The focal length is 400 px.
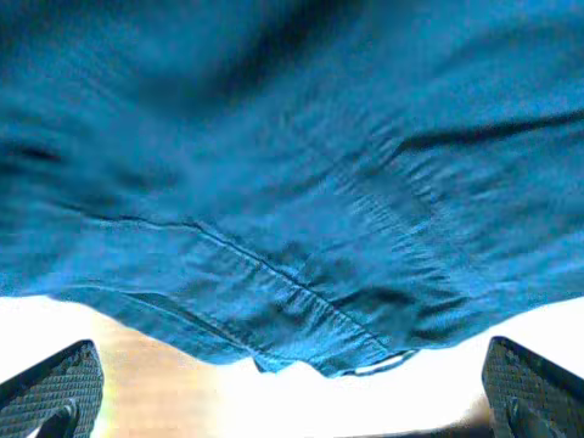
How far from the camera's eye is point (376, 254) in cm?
18.1

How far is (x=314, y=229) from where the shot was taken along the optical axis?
170mm

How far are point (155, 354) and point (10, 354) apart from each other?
0.082 m

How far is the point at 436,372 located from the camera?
0.336m

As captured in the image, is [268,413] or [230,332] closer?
[230,332]

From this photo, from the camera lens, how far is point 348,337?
0.207 m

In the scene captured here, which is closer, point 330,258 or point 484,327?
point 330,258

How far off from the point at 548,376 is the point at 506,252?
0.120m

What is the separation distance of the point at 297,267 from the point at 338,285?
2.4 centimetres

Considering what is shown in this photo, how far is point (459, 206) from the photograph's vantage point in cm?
16.6

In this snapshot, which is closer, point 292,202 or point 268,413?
point 292,202

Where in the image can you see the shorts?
(307, 183)

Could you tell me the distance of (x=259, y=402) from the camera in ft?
1.065

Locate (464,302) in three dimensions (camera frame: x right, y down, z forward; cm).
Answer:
(8.8, 4.3, 20.0)

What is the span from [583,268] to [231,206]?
0.170 meters

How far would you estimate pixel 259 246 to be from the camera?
6.76 inches

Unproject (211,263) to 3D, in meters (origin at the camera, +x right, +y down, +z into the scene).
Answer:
(-0.035, 0.019, 0.171)

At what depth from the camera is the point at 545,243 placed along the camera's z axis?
17.7 cm
